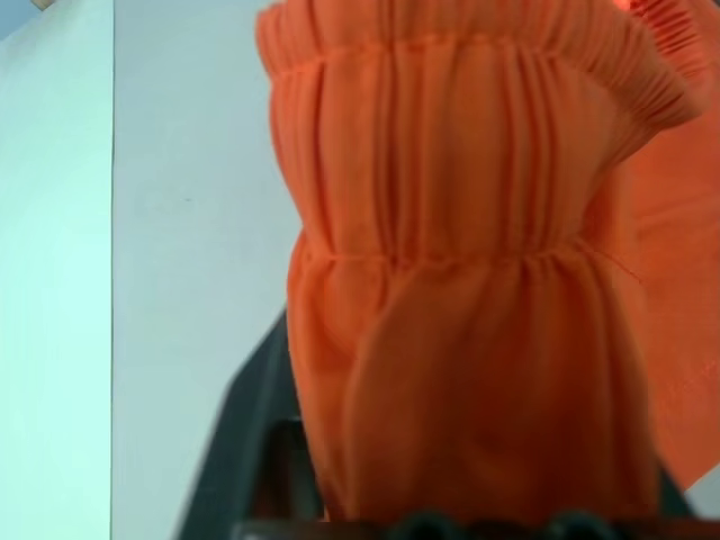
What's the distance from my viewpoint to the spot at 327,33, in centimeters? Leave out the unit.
6.0
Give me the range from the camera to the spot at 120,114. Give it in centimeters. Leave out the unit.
43.1
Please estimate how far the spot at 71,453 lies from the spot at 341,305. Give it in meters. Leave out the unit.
0.328
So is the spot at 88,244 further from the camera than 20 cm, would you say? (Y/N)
Y.
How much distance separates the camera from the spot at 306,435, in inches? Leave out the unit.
2.5
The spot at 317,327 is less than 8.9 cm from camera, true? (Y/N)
Y.
